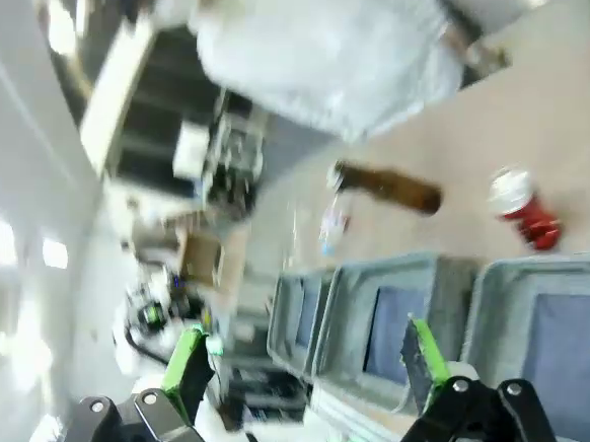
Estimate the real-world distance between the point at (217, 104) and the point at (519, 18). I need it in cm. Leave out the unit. 549
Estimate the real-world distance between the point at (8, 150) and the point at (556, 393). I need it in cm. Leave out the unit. 317
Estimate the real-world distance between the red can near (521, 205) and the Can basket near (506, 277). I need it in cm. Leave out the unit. 11
